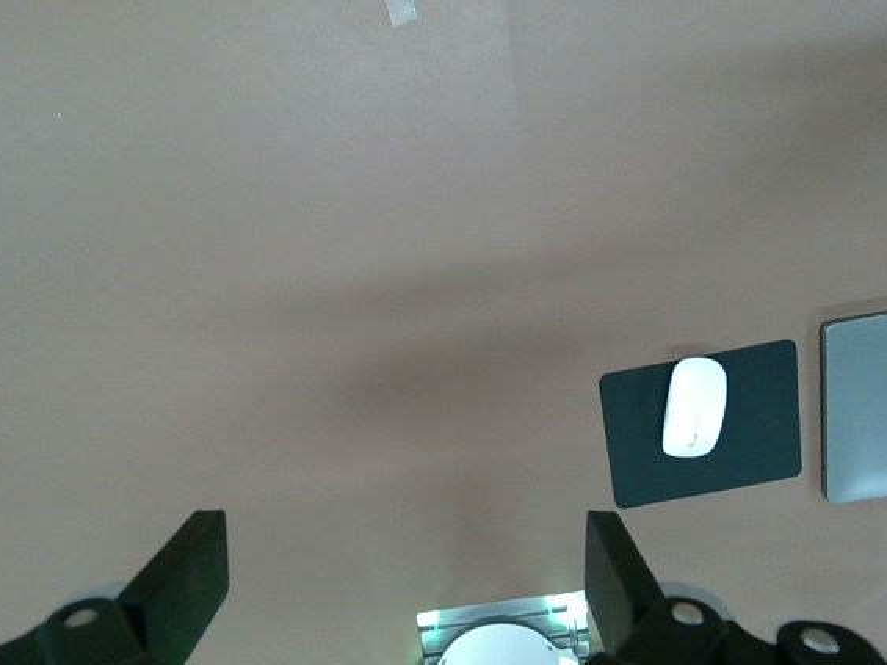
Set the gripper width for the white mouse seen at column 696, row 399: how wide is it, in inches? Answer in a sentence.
The white mouse seen at column 696, row 399 measures 2.3 inches across.

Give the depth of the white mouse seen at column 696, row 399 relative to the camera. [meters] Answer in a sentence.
Relative to the camera, the white mouse seen at column 696, row 399 sits at a depth of 0.616 meters.

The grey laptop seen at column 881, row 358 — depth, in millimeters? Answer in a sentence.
The depth of the grey laptop seen at column 881, row 358 is 619 millimeters.

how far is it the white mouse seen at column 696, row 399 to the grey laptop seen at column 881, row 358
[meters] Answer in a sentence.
Between the white mouse seen at column 696, row 399 and the grey laptop seen at column 881, row 358, the distance is 0.197 meters.

